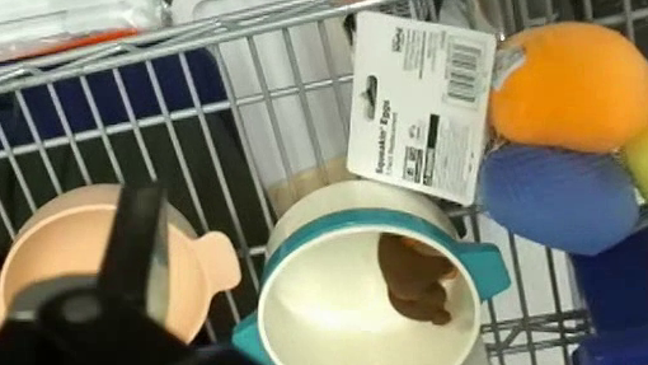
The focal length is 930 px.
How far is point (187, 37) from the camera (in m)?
0.520
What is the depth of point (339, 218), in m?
0.508
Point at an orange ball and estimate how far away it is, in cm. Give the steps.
Position in the image: (572, 99)
Edge pixels: (567, 148), (582, 23)
Size in the image = √((582 - 567)² + (148 - 23)²) = 126 px
Physical size ≈ 6.3 cm
Depth = focal length × physical size / size in the image = 930 × 6.3 / 126 = 46.5 cm
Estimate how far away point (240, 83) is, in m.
0.982
